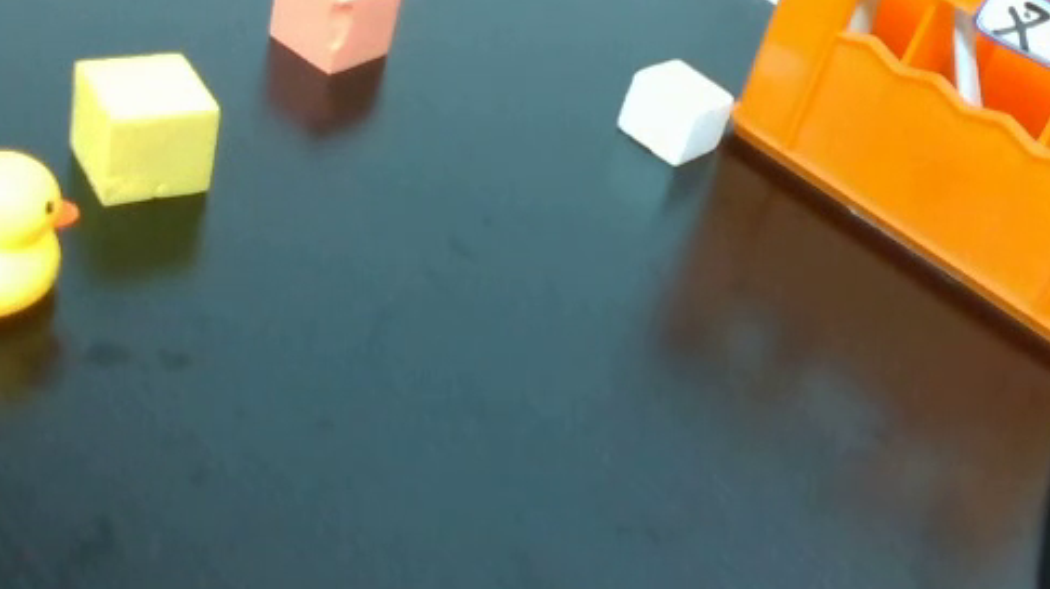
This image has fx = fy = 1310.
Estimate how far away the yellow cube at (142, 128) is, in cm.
43.4
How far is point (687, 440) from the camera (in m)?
0.43
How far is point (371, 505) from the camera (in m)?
0.37
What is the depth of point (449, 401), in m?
0.41
